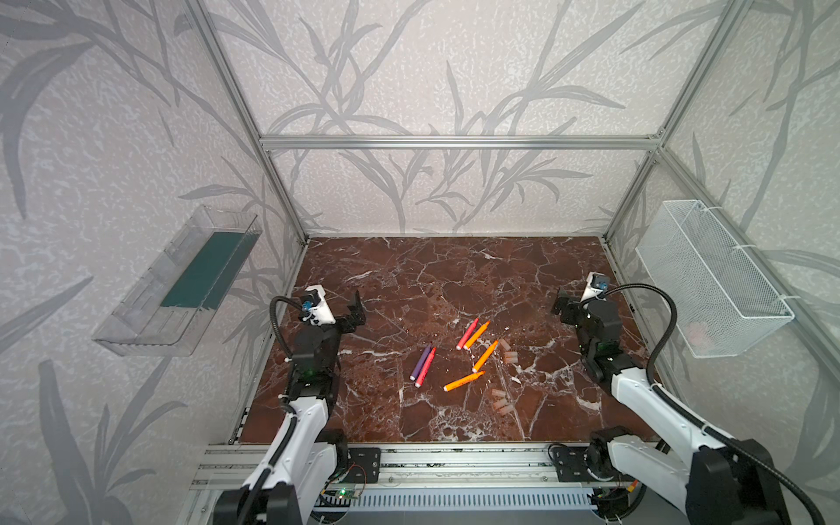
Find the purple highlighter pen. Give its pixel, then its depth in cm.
(425, 351), 92.9 cm
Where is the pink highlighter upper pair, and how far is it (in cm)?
(475, 321), 99.9 cm
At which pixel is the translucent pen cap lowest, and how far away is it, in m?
(502, 404), 0.841 m
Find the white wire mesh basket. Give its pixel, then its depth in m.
(712, 308), 0.785 m
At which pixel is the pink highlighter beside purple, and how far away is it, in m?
(431, 358), 0.915 m
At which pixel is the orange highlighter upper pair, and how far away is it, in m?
(467, 345), 0.944 m
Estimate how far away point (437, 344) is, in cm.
95.2
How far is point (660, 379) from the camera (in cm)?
89.4
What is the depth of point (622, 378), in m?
0.580
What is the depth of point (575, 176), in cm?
109.0
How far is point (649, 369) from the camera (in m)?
0.576
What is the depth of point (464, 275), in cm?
111.9
